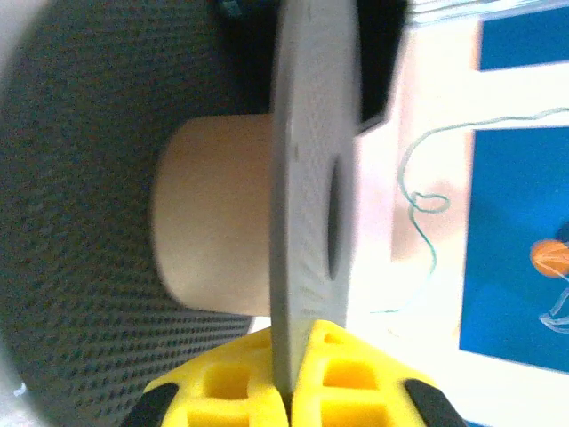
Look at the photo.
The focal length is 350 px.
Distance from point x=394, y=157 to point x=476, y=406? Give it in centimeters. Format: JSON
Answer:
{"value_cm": 48.2}
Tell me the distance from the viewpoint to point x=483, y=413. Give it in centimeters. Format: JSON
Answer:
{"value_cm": 63.3}
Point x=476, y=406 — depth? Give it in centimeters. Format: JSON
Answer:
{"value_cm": 63.8}
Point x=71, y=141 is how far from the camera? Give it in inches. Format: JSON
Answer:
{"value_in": 5.2}
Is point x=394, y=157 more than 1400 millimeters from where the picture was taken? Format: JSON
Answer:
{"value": false}
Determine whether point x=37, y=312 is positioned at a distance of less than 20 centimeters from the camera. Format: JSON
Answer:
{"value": true}
